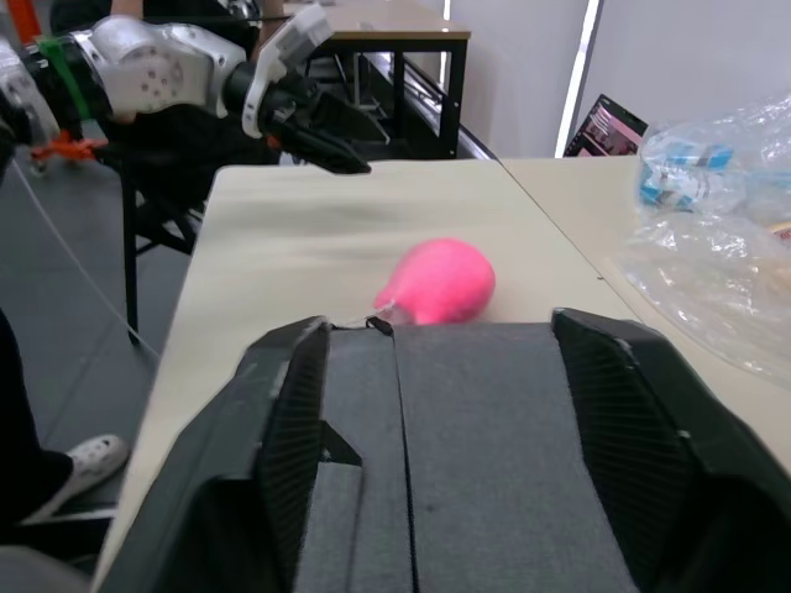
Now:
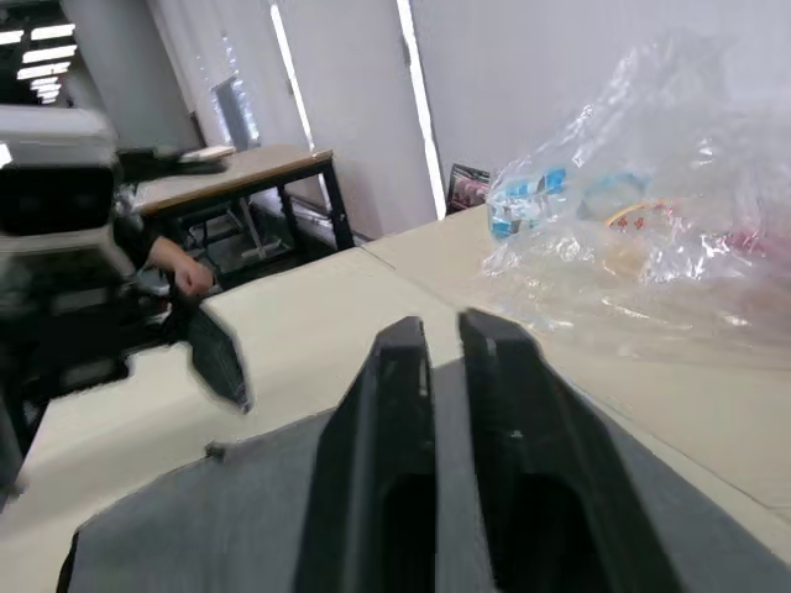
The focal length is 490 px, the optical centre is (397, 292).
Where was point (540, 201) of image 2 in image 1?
[700, 180]
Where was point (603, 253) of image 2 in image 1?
[760, 263]
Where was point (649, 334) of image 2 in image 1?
[781, 360]
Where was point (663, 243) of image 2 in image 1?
out of view
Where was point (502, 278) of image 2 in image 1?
[642, 248]
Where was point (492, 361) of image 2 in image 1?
on the gripper
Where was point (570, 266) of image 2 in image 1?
[719, 263]
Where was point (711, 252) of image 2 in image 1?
out of view
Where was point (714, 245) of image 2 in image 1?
out of view
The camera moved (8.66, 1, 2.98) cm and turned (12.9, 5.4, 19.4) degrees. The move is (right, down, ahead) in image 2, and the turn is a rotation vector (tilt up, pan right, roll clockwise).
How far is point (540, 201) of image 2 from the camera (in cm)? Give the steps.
Match in image 1: (700, 180)
Lens distortion: small
Without the rotation = (700, 180) rotated by (-12.9, -5.4, -19.4) degrees = (598, 215)
Parallax in x = 598 - 540 = 58 px
Pixels from centre = 598 - 397 = 201 px
Depth = (focal length * move right - pixels from centre * move ahead) / parallax = (490 * 8.66 - 201 * 2.98) / 58 = (4243.4 - 598.98) / 58 = 3644.42 / 58 = 62.8 cm
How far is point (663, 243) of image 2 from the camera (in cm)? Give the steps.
Match in image 1: out of view, so can't triangulate
Estimated depth ≈ 36.6 cm
